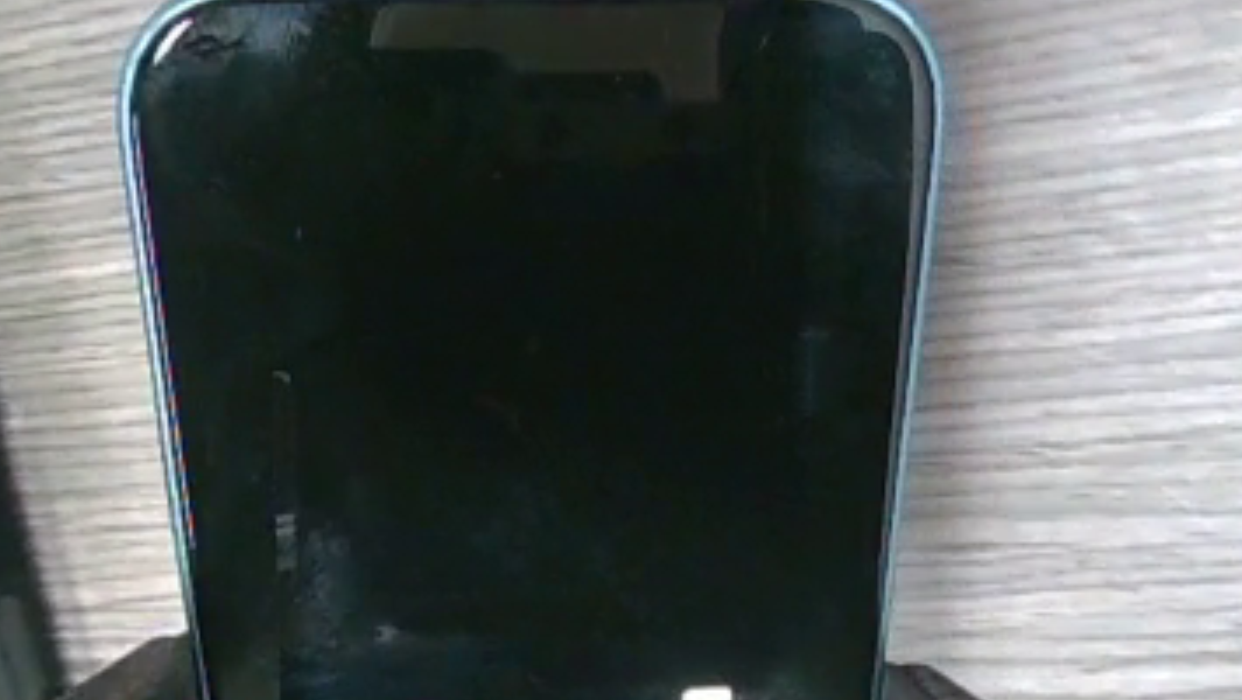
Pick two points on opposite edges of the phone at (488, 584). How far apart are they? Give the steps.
Physical span ≈ 7.0 cm
Endpoints: (183, 584), (893, 584)
Span in pixels = 893 - 183 = 710 px
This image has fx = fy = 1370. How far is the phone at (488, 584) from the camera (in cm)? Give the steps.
Distance from the camera = focal length × physical span / span in pixels = 1370 × 7.0 / 710 = 13.5 cm
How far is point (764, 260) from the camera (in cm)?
12.1
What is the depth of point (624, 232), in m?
0.120
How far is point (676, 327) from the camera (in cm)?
12.3
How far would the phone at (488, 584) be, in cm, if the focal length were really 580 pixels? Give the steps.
Distance from the camera = focal length × physical span / span in pixels = 580 × 7.0 / 710 = 5.7 cm
